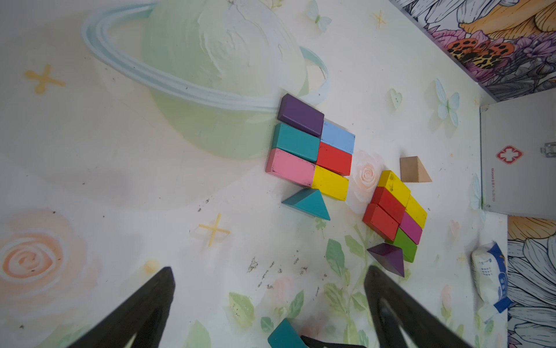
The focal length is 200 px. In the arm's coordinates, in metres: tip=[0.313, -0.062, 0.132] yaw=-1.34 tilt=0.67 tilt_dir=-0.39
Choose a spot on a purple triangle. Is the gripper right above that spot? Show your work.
Purple triangle: pixel (388, 258)
Spot straight below the gripper: (223, 225)
Gap right in the picture ~ 0.231 m
Gap up in the picture ~ -0.059 m
Picture right, in the arm's axes = (cos(yaw), sin(yaw)) = (cos(-1.34), sin(-1.34)) = (0.229, -0.973)
Picture up, in the arm's axes = (-sin(yaw), cos(yaw)) = (0.973, 0.229)
Move = gap right * picture right + gap up * picture up = 0.231 * (0.229, -0.973) + (-0.059) * (0.973, 0.229) = (-0.005, -0.238) m
Target = tip + move = (0.313, -0.062) + (-0.005, -0.238) = (0.308, -0.300) m
Length of the move = sqrt((-0.005)**2 + (-0.238)**2) = 0.238 m
Lined up (within 0.02 m)? 0.238 >= 0.02, so no
